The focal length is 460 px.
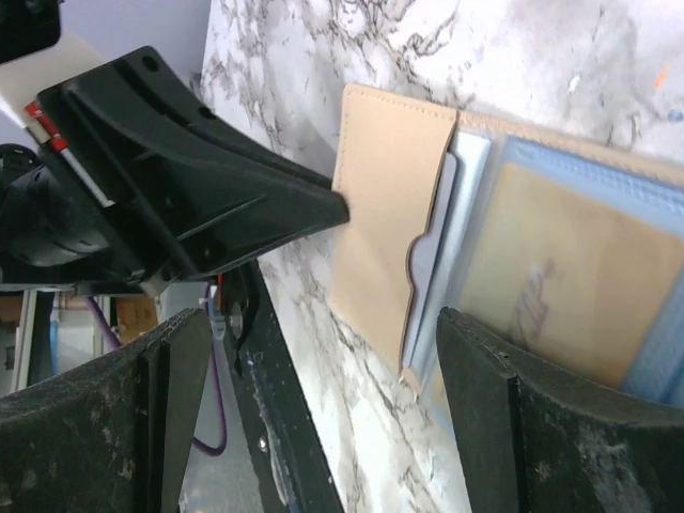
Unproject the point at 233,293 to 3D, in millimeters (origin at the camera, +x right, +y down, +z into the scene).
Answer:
(-93, 31, 395)

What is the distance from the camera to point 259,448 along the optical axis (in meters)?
0.358

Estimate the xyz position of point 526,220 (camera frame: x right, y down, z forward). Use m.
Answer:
(0.051, -0.010, 0.128)

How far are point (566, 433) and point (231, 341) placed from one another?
1.214 ft

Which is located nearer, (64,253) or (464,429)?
(464,429)

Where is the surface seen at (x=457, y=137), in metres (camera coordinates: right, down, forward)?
(0.037, -0.038, 0.148)

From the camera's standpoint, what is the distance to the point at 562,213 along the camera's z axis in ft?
0.388

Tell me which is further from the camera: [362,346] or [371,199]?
[362,346]

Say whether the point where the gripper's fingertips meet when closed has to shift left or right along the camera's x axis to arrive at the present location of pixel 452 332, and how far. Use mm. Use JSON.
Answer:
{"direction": "right", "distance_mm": 37}

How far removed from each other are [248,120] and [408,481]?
0.982ft

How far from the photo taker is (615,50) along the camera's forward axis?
110 mm

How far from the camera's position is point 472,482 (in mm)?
110

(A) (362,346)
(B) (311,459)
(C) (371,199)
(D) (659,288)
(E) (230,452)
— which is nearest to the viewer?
(D) (659,288)

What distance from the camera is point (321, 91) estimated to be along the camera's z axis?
0.256 metres

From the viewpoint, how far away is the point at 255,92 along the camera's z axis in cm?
36.4

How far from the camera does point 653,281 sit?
10.0cm

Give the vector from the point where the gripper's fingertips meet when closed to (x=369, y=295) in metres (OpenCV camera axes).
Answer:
(0.018, -0.003, 0.051)

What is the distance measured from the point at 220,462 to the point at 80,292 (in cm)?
22.3

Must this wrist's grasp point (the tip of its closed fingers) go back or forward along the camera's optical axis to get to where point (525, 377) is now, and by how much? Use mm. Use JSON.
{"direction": "back", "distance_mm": 63}

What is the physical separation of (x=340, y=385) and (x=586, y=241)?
157mm

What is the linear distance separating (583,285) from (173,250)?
0.170 meters

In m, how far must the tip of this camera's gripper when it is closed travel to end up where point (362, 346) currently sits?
0.076

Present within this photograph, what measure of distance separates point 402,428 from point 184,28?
1.815ft

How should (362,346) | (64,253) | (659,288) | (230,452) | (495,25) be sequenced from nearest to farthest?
(659,288)
(495,25)
(362,346)
(64,253)
(230,452)

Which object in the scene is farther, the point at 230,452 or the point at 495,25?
the point at 230,452

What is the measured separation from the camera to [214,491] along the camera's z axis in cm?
48.6

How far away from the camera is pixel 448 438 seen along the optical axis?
0.165 meters
